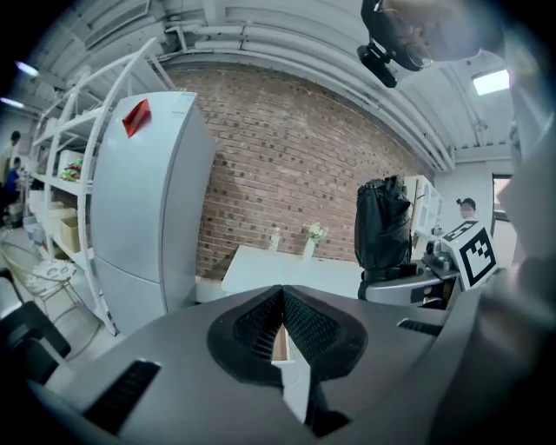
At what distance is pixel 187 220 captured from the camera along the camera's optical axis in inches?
27.53

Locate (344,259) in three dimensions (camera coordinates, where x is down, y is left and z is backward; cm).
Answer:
(40.6, -71.6, -130.2)

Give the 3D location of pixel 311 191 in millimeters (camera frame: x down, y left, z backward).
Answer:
(-271, -297, -1136)

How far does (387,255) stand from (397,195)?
80mm

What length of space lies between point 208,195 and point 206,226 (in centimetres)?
25.8

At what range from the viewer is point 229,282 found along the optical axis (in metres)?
0.545

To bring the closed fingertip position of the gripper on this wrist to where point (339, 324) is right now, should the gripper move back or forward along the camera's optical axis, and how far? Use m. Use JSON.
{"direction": "back", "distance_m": 0.062}

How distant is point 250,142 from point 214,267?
3.662ft

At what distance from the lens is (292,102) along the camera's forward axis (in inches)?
38.73

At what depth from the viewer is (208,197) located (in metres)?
0.987

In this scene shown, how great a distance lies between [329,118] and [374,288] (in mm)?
1511

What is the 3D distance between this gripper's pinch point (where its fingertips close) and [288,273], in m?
0.729

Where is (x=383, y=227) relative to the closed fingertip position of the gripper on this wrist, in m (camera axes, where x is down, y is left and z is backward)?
(-0.046, -0.132, -0.038)

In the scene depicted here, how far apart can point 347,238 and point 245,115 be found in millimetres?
1523

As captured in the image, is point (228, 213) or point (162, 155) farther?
point (228, 213)

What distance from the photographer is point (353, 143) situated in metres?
1.152

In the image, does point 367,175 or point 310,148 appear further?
point 367,175

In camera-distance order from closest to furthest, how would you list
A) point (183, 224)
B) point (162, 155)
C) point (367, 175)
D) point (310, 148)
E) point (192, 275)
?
point (162, 155) < point (183, 224) < point (192, 275) < point (310, 148) < point (367, 175)

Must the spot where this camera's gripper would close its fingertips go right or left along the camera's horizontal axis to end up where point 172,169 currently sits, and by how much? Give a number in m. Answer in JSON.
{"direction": "left", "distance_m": 0.443}

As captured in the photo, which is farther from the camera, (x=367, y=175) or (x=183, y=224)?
(x=367, y=175)

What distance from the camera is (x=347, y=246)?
4.219 ft

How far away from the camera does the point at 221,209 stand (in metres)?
1.019

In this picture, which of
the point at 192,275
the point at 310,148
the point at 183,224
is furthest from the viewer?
the point at 310,148

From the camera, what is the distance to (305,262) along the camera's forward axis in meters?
1.022

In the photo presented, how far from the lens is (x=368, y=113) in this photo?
45.07 inches

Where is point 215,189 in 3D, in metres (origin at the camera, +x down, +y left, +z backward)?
(-0.259, 0.509, -0.987)

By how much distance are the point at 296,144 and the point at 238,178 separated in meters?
0.587
